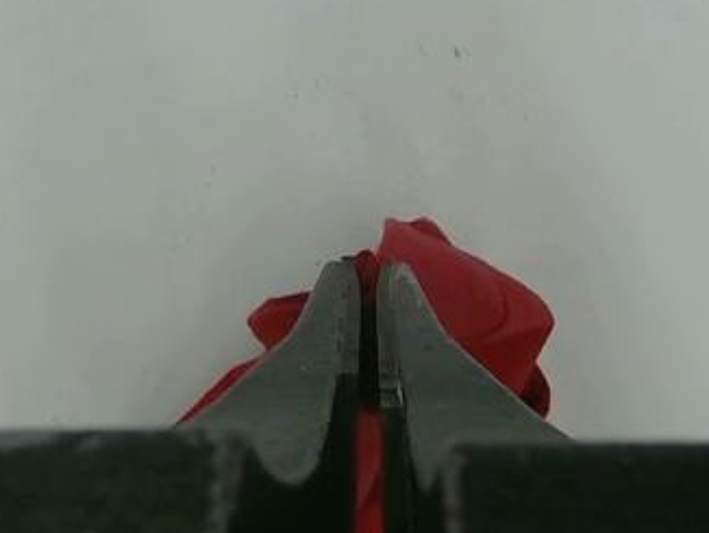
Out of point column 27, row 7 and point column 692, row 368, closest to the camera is point column 692, row 368.
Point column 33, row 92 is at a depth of 54.9 centimetres.
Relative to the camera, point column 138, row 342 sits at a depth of 50.5 centimetres.
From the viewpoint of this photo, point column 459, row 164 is 51.5 centimetres away.
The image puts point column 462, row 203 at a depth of 51.0 centimetres.
